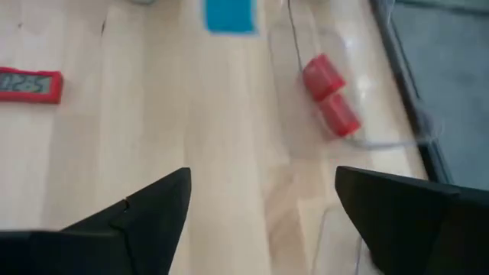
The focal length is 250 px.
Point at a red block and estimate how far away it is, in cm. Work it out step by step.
Pixel: (323, 79)
Opposite edges: (310, 61), (331, 93)
Span in the image = √((331 - 310)² + (93 - 61)²) = 38 px
Real span ≈ 5.6 cm
Depth = focal length · real span / span in the image = 250 · 5.6 / 38 = 36.8 cm
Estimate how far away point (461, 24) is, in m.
2.14
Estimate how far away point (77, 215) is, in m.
0.25
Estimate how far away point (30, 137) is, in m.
0.26
